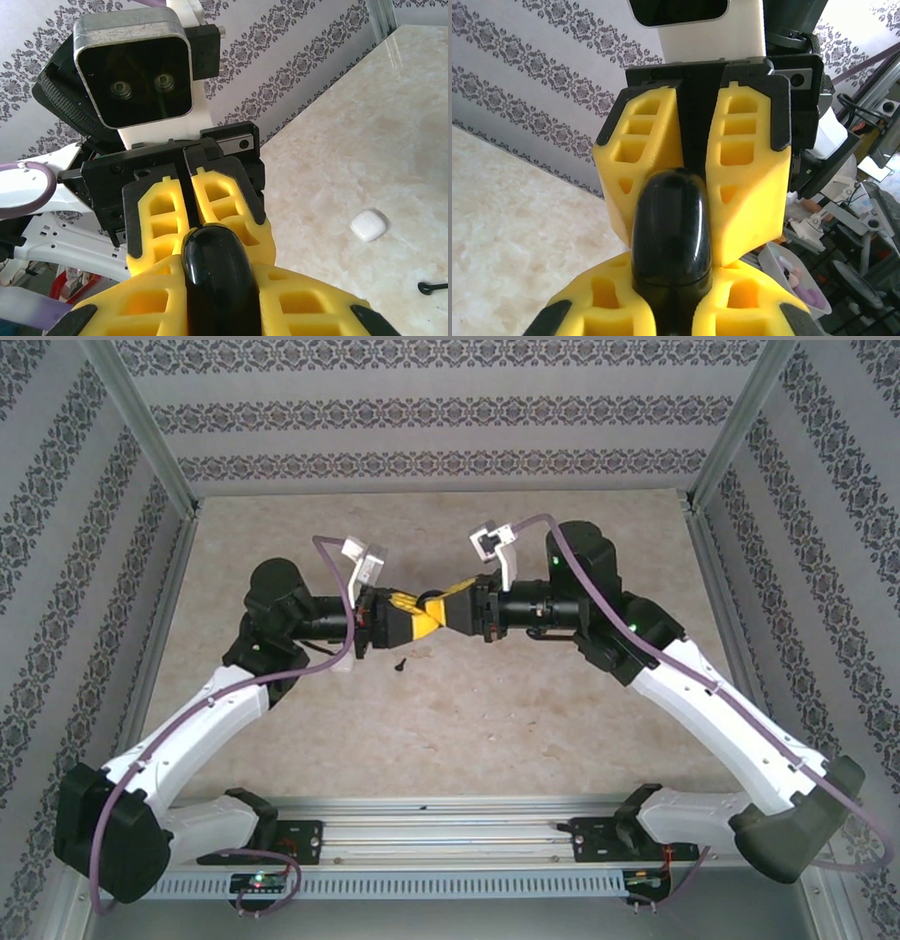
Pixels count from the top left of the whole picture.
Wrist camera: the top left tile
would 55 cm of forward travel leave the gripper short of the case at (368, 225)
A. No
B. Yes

A

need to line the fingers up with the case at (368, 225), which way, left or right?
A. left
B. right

B

